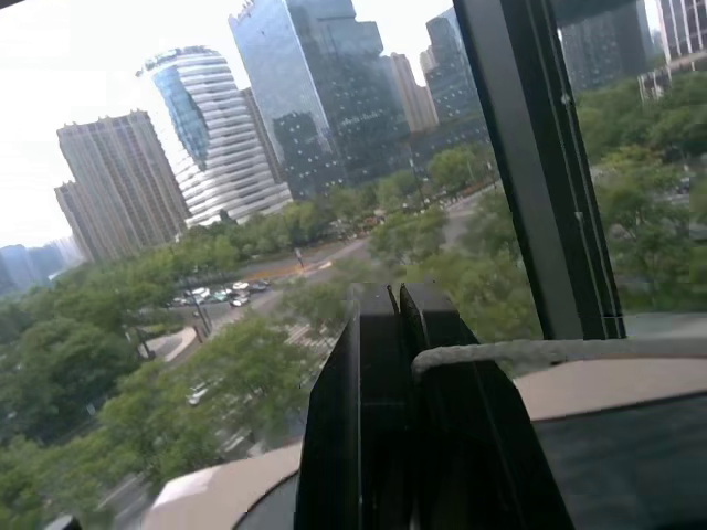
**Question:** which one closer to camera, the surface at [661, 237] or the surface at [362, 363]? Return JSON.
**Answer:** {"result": "surface at [362, 363]"}

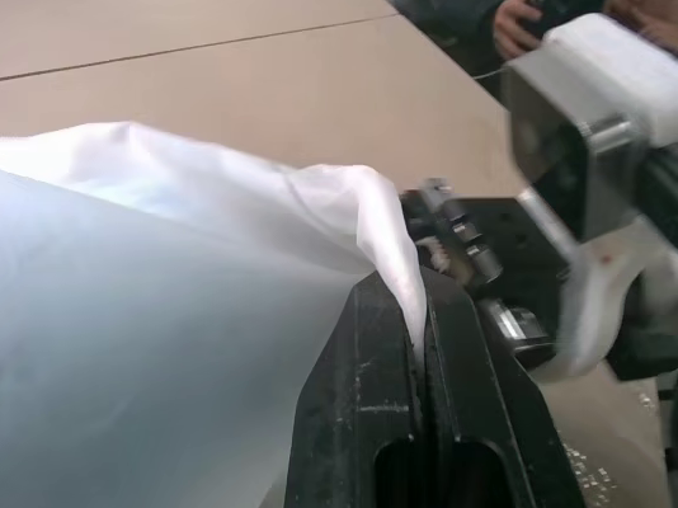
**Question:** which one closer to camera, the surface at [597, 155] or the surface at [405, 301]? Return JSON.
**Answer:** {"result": "surface at [405, 301]"}

